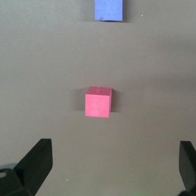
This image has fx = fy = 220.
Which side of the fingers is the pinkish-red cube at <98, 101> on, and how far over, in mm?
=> left by 67
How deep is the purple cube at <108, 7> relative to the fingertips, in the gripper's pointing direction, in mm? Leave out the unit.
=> 338
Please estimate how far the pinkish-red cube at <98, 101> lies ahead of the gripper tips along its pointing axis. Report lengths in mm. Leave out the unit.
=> 368
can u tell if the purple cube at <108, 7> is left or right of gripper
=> left
